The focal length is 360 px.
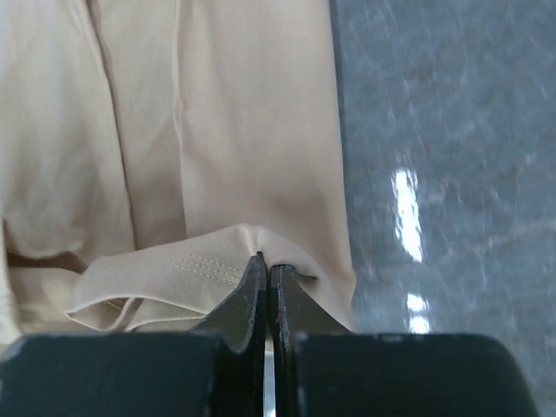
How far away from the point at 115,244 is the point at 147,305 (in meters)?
0.082

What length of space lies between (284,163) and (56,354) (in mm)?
195

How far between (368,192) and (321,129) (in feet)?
0.161

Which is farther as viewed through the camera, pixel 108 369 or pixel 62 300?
pixel 62 300

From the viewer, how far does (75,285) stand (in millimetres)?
193

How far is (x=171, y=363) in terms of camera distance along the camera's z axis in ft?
0.105

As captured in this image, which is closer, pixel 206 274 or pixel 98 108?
pixel 206 274

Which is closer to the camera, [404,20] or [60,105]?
[404,20]

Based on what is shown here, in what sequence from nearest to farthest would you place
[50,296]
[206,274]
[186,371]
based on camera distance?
1. [186,371]
2. [206,274]
3. [50,296]

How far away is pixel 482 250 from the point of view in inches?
8.61

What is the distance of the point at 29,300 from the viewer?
0.644 ft

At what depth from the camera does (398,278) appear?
231mm

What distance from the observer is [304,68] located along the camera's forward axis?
21.3 centimetres

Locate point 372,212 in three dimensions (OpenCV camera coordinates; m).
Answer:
(0.059, 0.003, 0.228)

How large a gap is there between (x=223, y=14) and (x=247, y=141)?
7.6 cm

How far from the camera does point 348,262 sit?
0.221m

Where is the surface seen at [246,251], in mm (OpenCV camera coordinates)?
(-14, 19, 158)

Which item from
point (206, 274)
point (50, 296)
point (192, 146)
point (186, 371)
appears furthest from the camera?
point (192, 146)

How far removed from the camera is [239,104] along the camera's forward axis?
222 mm

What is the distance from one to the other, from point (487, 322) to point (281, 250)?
16.0 centimetres

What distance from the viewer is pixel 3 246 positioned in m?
0.197

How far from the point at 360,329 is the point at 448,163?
11.9cm

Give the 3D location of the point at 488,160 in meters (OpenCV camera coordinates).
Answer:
(0.123, -0.028, 0.211)
